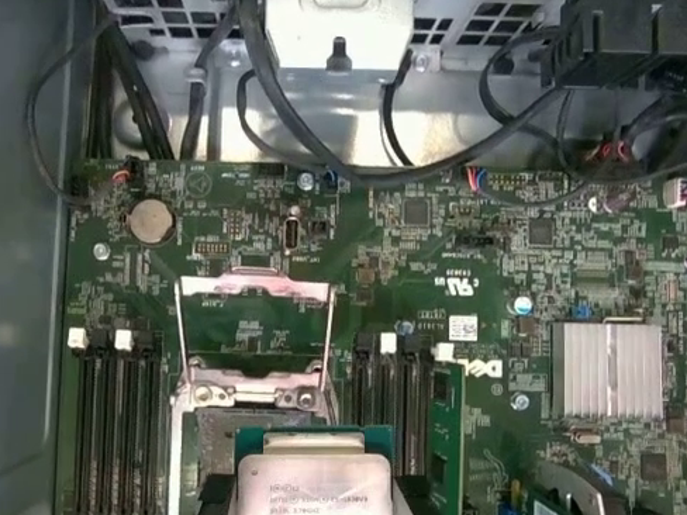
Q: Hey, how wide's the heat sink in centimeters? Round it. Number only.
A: 5
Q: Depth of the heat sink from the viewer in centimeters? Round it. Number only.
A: 24
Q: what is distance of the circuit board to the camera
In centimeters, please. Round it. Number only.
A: 26
